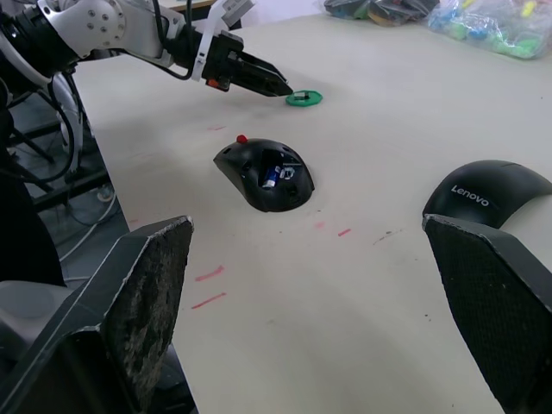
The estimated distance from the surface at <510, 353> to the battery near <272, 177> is 22.3 centimeters.
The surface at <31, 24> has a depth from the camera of 31.6 centimeters.
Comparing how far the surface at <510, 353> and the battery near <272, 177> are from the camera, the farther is the battery near <272, 177>.
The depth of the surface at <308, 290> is 20.7 centimeters.
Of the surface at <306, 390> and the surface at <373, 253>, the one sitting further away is the surface at <373, 253>.
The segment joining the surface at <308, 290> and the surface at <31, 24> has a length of 35.6 centimeters.
